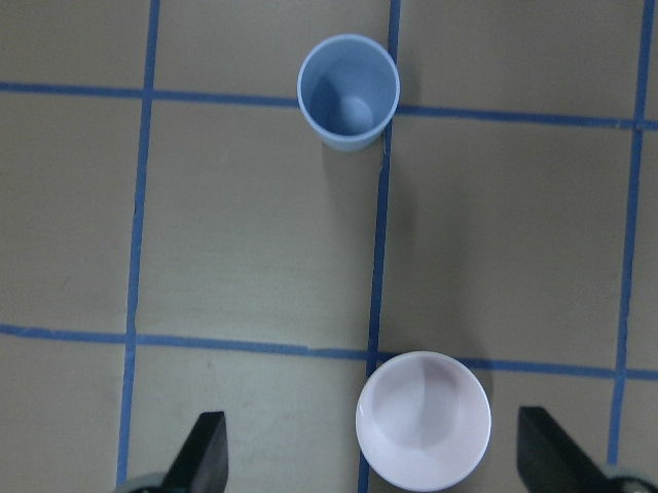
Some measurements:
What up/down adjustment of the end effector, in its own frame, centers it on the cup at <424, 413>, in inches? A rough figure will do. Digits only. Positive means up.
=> -5
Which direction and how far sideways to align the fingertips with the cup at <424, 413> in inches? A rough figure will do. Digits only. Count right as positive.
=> +3
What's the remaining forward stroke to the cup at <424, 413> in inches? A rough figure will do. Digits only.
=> 11
